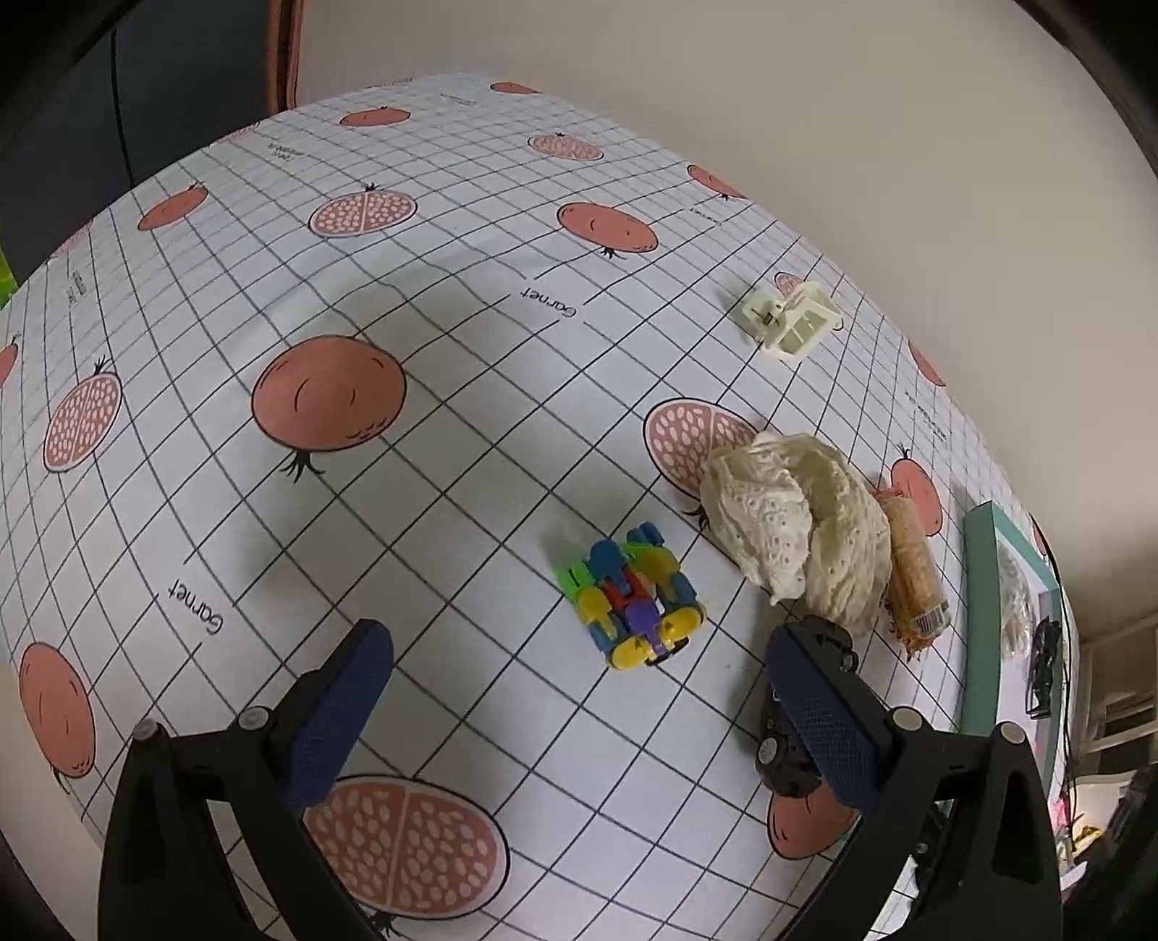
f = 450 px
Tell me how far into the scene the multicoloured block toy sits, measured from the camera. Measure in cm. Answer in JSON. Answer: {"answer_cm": 13.0}
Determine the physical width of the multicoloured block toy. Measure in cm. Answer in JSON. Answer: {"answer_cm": 3.4}
